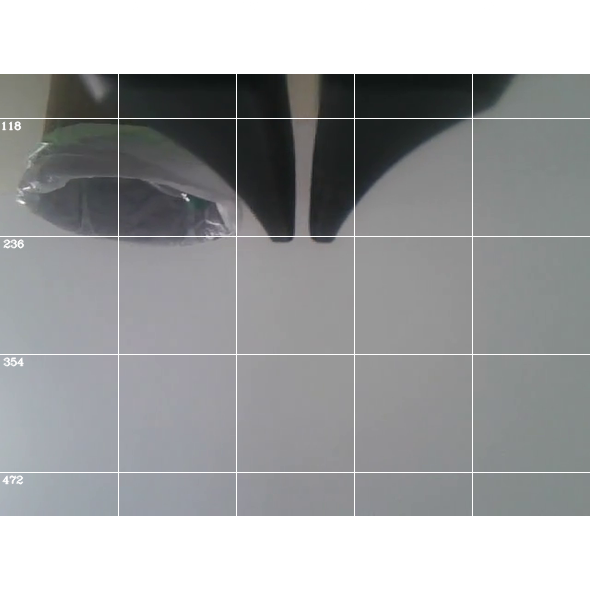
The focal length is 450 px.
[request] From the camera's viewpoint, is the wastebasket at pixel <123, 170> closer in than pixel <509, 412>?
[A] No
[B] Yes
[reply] B
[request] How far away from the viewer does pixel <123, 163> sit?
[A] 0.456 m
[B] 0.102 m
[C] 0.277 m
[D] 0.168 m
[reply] A
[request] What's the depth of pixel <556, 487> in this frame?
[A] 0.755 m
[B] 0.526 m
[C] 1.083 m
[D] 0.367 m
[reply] B
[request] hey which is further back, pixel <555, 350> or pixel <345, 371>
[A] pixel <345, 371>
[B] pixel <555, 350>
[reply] A
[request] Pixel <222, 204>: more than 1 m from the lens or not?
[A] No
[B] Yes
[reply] A
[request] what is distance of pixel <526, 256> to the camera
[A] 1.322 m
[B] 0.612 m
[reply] B
